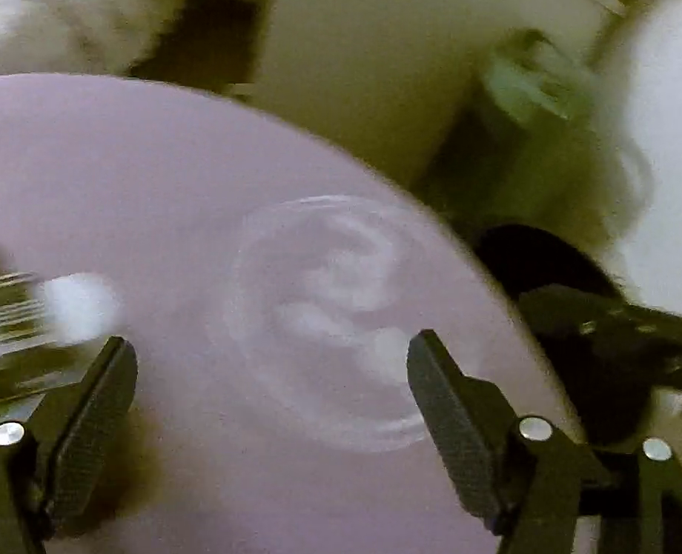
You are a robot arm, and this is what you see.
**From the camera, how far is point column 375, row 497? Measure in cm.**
18.3 centimetres

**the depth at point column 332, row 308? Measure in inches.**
9.3 inches

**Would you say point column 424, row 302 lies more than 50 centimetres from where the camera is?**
no

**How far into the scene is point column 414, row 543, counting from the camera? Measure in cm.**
17.5 centimetres

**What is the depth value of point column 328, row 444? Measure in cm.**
19.1 centimetres

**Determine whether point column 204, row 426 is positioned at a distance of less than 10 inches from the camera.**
yes

